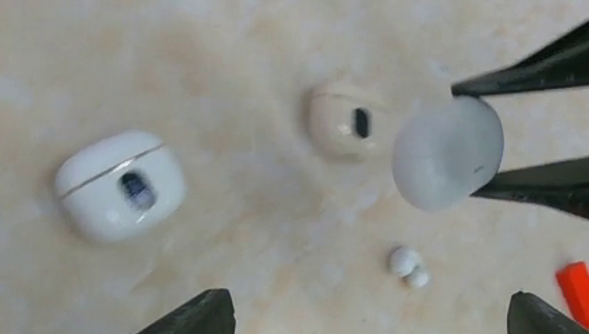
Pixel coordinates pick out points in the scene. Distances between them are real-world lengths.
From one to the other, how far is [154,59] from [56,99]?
0.057 meters

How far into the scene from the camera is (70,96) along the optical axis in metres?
0.308

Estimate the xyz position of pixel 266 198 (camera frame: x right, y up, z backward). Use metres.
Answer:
(-0.015, -0.018, -0.343)

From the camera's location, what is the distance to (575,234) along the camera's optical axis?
47.2 cm

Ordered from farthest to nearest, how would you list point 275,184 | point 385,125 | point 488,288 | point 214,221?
1. point 488,288
2. point 385,125
3. point 275,184
4. point 214,221

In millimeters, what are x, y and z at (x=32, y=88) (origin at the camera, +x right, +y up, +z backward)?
(-121, 36, -301)

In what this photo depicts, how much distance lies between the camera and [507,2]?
51.6cm

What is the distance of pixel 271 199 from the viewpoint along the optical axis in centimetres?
34.4

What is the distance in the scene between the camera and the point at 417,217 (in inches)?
15.50

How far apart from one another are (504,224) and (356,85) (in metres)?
0.153

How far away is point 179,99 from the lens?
0.336 m

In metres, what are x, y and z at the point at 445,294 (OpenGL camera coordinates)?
(0.100, -0.084, -0.384)

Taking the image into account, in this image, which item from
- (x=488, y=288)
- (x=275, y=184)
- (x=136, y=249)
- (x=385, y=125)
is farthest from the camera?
(x=488, y=288)

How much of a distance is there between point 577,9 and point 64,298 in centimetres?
52.4

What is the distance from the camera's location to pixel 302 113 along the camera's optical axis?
14.66 inches

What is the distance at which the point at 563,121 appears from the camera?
507 millimetres

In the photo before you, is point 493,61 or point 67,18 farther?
point 493,61

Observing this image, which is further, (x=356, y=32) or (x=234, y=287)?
(x=356, y=32)

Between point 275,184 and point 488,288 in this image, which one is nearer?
point 275,184

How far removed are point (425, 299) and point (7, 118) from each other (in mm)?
253

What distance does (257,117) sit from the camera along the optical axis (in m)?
0.357

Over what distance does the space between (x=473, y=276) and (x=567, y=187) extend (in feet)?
0.617

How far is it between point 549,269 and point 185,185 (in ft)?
0.970
